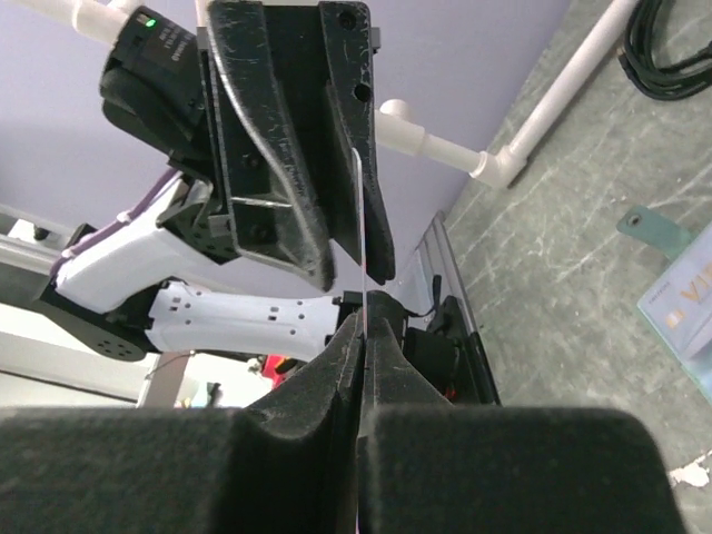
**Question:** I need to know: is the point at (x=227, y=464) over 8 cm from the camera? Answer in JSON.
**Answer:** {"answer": false}

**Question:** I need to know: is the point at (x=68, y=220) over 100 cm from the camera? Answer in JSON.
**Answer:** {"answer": false}

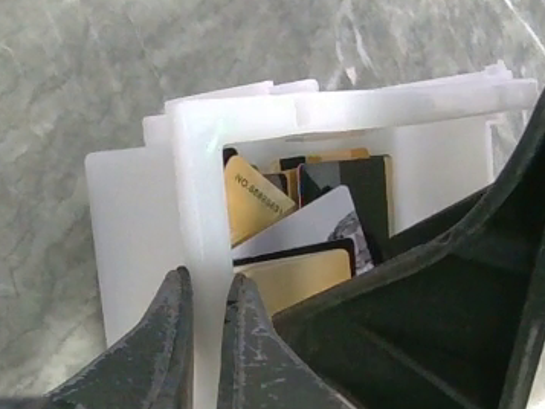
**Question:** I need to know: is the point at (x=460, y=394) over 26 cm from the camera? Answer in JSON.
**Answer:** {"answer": false}

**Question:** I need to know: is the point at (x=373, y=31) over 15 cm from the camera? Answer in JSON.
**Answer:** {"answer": true}

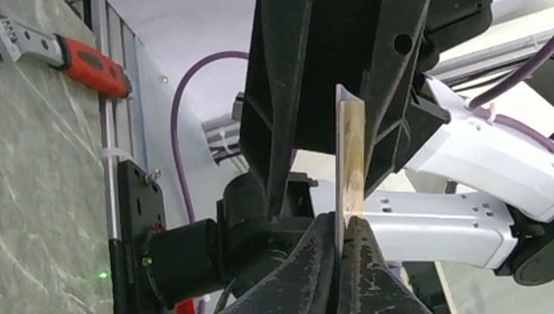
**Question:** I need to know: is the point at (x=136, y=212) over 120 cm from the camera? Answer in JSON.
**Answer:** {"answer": false}

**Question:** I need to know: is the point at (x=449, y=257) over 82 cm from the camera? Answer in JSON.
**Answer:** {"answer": false}

